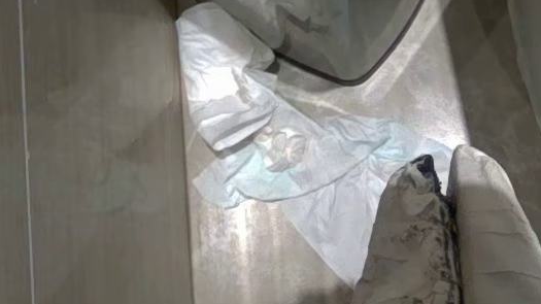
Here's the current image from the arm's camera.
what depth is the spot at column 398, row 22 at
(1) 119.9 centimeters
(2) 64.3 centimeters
(2) 64.3 centimeters
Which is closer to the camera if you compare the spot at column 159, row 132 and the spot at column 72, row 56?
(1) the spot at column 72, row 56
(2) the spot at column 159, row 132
(1) the spot at column 72, row 56
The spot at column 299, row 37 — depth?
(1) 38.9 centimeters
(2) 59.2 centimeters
(2) 59.2 centimeters
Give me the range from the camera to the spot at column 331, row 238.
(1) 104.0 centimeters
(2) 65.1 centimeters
(2) 65.1 centimeters
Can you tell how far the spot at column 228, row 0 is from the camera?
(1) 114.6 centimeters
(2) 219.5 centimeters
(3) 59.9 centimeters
(3) 59.9 centimeters
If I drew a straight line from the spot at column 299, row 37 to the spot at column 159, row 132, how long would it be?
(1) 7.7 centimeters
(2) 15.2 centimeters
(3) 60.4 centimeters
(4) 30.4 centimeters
(2) 15.2 centimeters
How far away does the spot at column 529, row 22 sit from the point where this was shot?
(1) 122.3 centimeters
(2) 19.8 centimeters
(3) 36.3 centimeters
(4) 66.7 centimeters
(4) 66.7 centimeters
